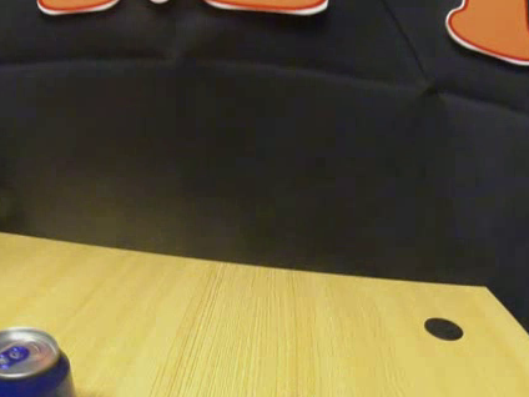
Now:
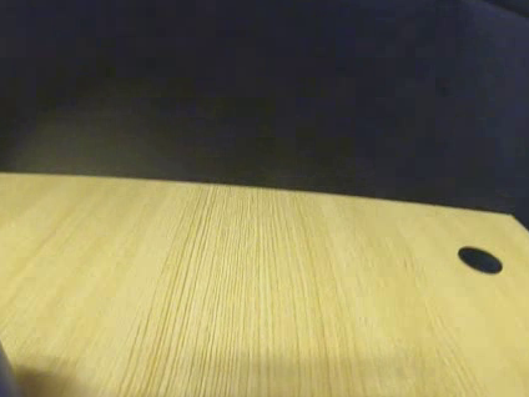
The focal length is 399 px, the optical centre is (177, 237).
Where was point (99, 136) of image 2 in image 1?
[129, 215]
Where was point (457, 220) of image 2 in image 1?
[431, 293]
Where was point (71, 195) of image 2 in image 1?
[103, 263]
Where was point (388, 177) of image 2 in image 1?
[371, 257]
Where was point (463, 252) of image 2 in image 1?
[429, 322]
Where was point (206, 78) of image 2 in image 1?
[221, 174]
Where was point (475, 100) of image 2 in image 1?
[450, 189]
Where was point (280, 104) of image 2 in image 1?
[280, 197]
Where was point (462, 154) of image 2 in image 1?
[437, 235]
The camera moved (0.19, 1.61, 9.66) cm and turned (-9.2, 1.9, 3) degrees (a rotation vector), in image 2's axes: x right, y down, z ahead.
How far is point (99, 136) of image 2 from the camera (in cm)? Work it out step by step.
Match in image 1: (129, 215)
Lens distortion: too large to triangulate
Estimated depth: about 46.9 cm
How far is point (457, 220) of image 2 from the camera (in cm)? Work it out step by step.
Match in image 1: (431, 293)
Lens distortion: too large to triangulate
Estimated depth: about 42.1 cm
